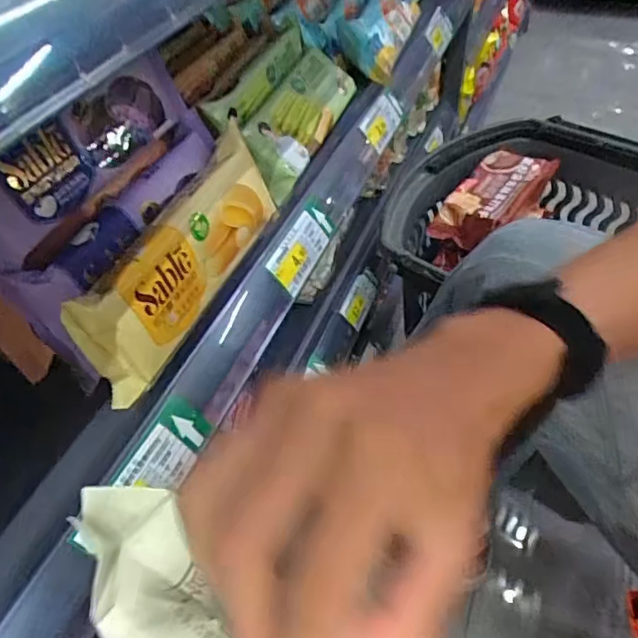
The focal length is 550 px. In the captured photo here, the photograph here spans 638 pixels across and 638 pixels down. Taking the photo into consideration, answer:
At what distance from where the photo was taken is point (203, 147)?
418mm

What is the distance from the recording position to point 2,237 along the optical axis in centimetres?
30.4

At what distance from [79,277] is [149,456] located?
0.371ft

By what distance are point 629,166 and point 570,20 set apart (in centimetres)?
173.1

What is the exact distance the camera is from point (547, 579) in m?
0.730

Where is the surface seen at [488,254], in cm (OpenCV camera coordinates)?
(12.2, -4.6, 39.4)

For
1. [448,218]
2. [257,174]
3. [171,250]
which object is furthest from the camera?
[448,218]

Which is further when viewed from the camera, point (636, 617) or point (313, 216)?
point (313, 216)

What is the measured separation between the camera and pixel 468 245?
70.0cm

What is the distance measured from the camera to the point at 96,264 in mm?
332

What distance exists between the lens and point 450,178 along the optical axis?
0.737 m

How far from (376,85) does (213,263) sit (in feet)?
1.093

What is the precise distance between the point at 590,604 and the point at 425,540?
2.101 feet

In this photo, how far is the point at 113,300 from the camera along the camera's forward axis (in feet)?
0.985

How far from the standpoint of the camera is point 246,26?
23.74 inches

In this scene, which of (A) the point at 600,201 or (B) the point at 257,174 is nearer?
(B) the point at 257,174

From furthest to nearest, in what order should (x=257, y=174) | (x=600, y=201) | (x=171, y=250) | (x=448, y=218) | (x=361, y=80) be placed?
(x=600, y=201) → (x=448, y=218) → (x=361, y=80) → (x=257, y=174) → (x=171, y=250)

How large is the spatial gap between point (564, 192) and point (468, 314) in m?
0.603

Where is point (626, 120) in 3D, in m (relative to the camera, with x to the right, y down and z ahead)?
(1.180, -0.764, 2.115)

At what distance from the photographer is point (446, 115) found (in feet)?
3.228

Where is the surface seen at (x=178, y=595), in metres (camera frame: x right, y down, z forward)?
(-0.052, 0.103, 0.205)

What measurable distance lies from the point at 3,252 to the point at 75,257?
3.7 centimetres

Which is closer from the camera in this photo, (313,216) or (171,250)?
(171,250)
